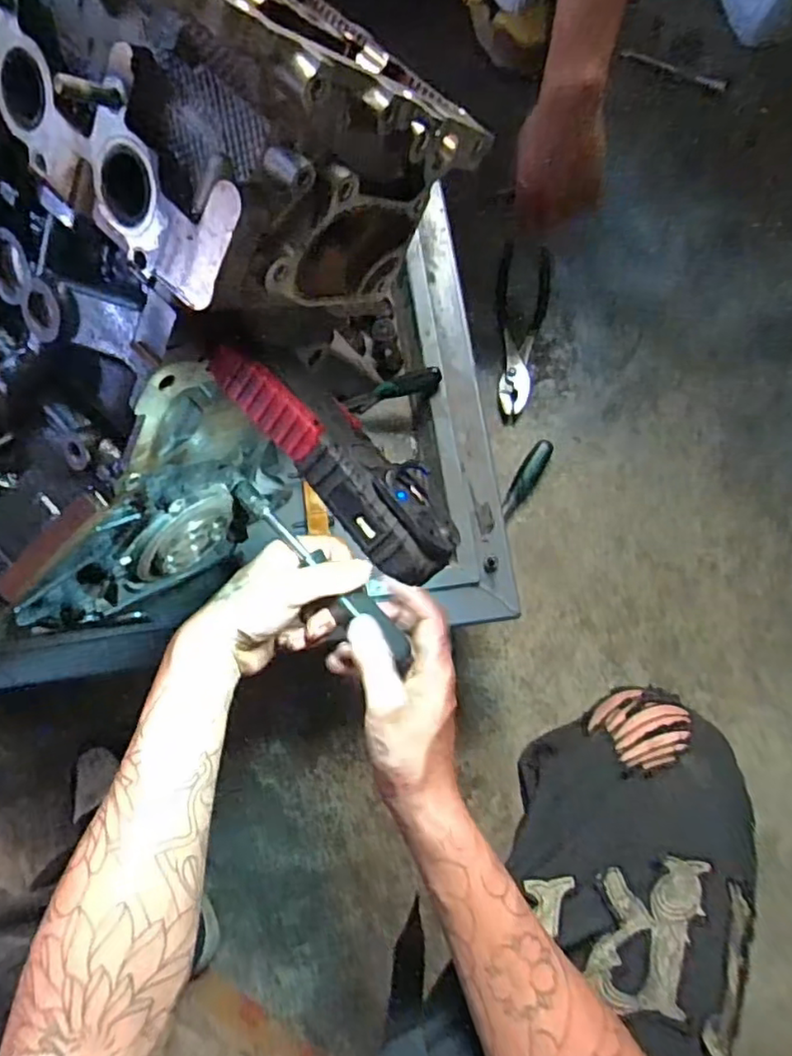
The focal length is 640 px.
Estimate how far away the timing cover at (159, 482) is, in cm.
42.9
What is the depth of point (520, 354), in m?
0.815
